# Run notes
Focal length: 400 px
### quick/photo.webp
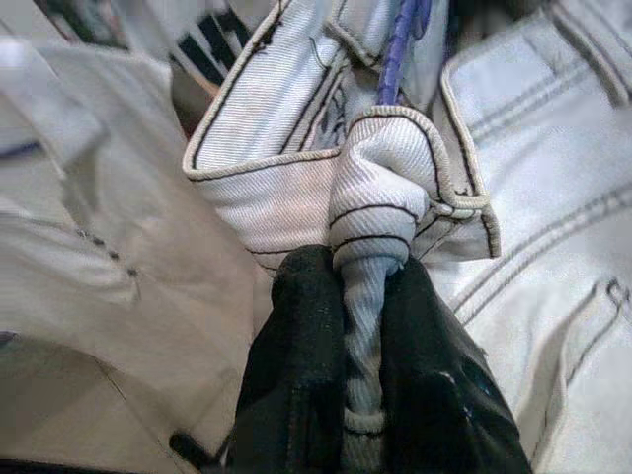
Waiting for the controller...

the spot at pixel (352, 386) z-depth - 6.7 cm
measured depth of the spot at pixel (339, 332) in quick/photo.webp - 6.4 cm
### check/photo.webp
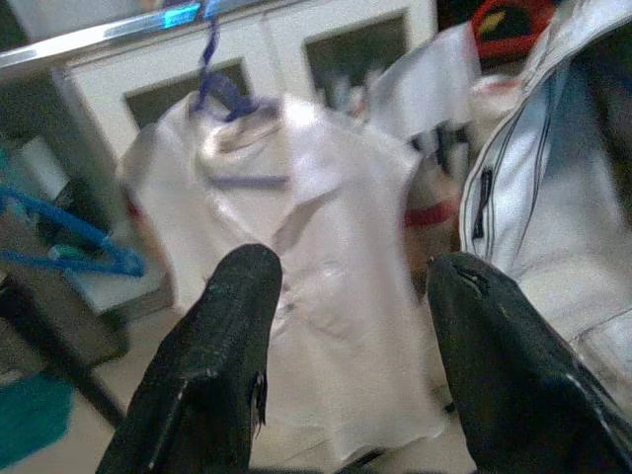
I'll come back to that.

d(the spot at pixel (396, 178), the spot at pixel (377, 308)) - 17.7 cm
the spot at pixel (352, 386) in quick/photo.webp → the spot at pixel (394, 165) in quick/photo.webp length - 4.5 cm
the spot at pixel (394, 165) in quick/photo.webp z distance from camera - 8.3 cm
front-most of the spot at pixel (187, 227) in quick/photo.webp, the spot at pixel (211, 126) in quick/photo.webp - the spot at pixel (211, 126) in quick/photo.webp
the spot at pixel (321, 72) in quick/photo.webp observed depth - 12.6 cm
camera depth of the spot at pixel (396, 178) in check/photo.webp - 35.3 cm
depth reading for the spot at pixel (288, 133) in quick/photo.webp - 12.1 cm
